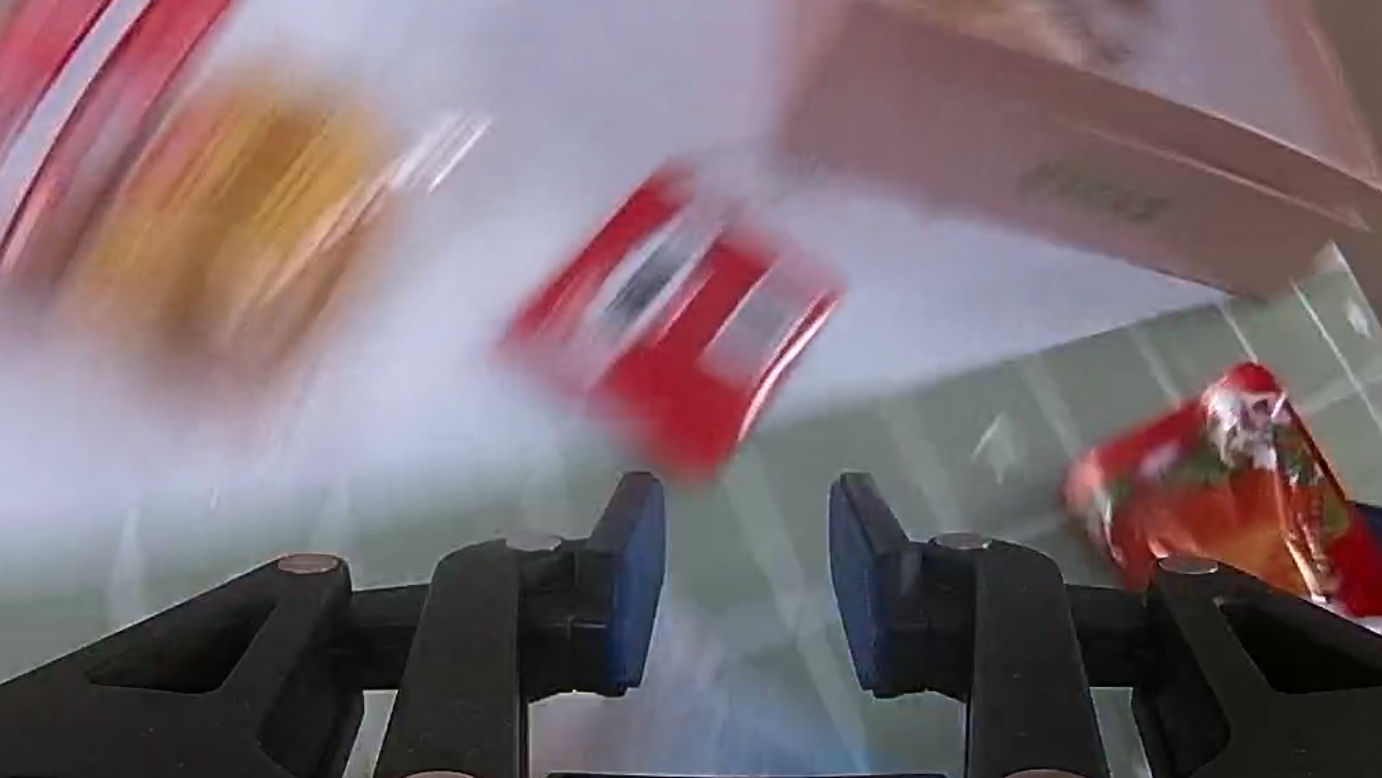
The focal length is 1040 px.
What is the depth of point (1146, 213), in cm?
30.6
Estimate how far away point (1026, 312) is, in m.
0.299
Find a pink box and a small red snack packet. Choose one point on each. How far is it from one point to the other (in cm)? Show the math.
Pink box: at (1217, 156), depth ~ 28.6 cm
Small red snack packet: at (680, 317), depth ~ 25.9 cm
Gap across the image ~ 16.5 cm
Depth gap = 28.6 - 25.9 = 2.7 cm
Total distance = sqrt(gap across the image**2 + depth gap**2) = sqrt(16.5**2 + 2.7**2) = 16.7 cm
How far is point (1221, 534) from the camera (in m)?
0.235
